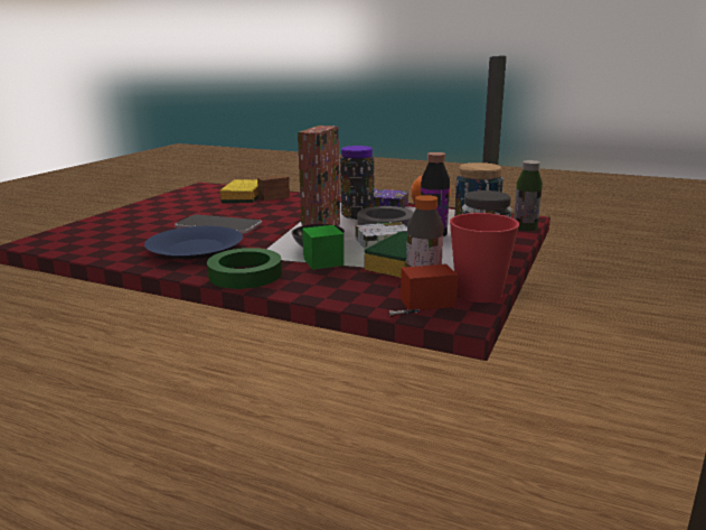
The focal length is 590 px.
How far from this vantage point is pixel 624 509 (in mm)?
1421

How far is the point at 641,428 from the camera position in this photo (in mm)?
1717

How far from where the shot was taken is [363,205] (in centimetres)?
114.1

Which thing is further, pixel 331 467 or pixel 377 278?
pixel 331 467

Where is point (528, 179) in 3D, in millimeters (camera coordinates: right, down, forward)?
(312, -151, 1045)

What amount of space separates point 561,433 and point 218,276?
1265 mm

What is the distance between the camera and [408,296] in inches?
29.52

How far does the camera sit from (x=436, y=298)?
755mm

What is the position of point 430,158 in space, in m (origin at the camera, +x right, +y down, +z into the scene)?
(0.132, -0.182, 1.007)

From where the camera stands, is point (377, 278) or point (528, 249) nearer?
point (377, 278)

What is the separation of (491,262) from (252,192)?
67.8 cm

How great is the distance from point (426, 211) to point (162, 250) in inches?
17.69

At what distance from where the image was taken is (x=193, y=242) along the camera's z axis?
1.016 m

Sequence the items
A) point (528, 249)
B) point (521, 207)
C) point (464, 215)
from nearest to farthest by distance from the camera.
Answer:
point (464, 215), point (528, 249), point (521, 207)

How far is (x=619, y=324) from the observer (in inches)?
92.68

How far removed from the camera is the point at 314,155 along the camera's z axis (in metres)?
0.991

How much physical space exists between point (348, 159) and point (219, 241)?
0.290 metres

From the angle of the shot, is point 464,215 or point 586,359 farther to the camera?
point 586,359

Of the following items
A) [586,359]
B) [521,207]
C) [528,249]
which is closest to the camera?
[528,249]

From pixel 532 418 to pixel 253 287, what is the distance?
4.044 feet

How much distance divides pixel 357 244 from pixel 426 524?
761 mm

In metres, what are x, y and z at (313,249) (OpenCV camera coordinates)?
(-0.059, -0.024, 0.887)

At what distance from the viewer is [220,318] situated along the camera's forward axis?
243.7cm
